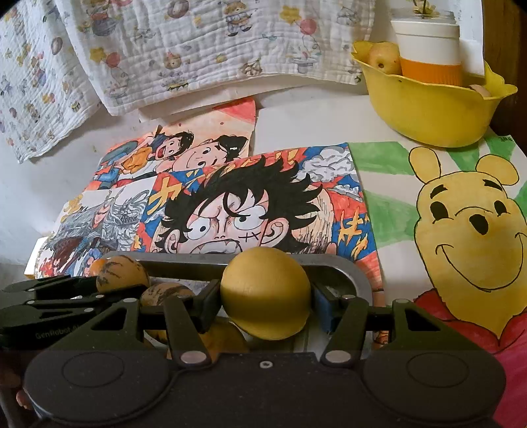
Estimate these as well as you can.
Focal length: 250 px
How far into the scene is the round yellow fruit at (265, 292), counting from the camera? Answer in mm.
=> 121 mm
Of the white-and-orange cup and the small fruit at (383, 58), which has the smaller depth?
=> The white-and-orange cup
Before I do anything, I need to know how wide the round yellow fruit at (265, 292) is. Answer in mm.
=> 48 mm
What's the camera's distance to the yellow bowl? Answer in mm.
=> 189 mm
